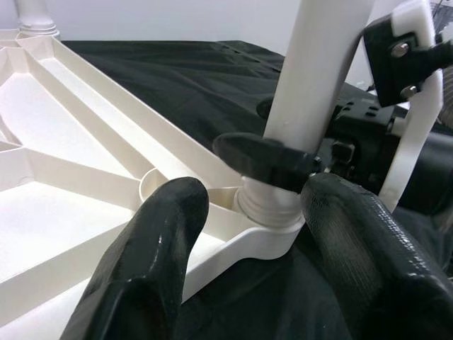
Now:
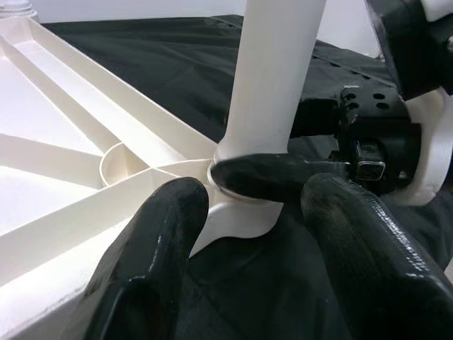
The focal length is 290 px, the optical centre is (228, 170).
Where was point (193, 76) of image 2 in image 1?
[202, 102]
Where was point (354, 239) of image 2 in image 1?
on the gripper
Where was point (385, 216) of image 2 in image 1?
on the gripper
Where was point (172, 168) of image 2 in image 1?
hidden
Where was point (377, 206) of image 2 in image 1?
on the gripper
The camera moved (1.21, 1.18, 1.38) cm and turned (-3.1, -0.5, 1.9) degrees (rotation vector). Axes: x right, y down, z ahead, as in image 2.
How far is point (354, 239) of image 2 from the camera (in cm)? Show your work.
Same point in image 1: it moves with the camera, so can't triangulate
Depth ~ 6.6 cm
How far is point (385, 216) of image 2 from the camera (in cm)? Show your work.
Same point in image 1: it moves with the camera, so can't triangulate
Depth ~ 6.7 cm
